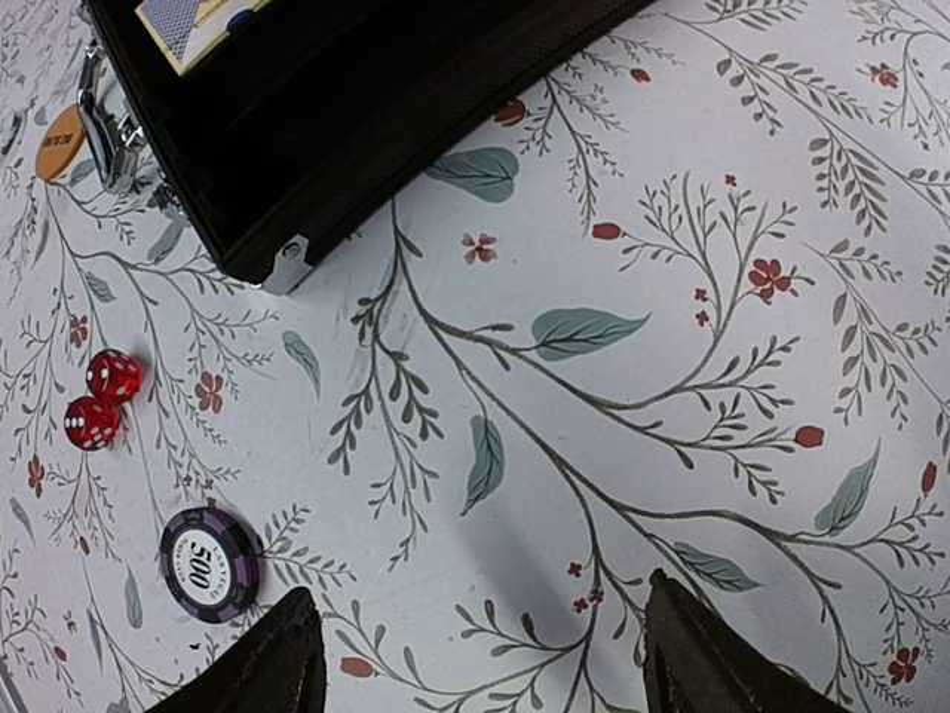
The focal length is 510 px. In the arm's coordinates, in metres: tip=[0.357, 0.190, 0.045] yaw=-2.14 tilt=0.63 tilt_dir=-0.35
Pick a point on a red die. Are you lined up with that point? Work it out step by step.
Red die: at (94, 422)
Going straight down, the gripper lands at: (506, 567)
Offset right in the picture ≈ -0.152 m
Offset up in the picture ≈ 0.038 m
Picture right, in the arm's axes = (cos(yaw), sin(yaw)) = (cos(-2.14), sin(-2.14)) = (-0.539, -0.842)
Picture up, in the arm's axes = (-sin(yaw), cos(yaw)) = (0.842, -0.539)
Move = offset right × picture right + offset up × picture up = -0.152 × (-0.539, -0.842) + 0.038 × (0.842, -0.539) = (0.114, 0.108) m
New position = tip + move = (0.357, 0.190) + (0.114, 0.108) = (0.471, 0.298) m
Distance to move = √(0.114² + 0.108²) = 0.157 m
Lined up (within 0.02 m)? 0.157 ≥ 0.02, so no
